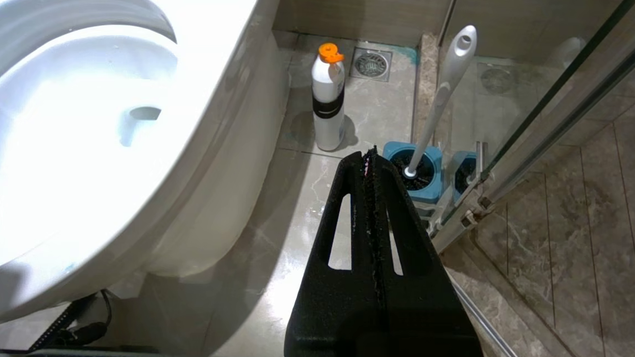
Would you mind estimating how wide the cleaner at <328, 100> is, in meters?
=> 0.058
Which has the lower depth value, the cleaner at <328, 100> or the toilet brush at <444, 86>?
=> toilet brush
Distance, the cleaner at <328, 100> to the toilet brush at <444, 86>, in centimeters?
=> 27.7
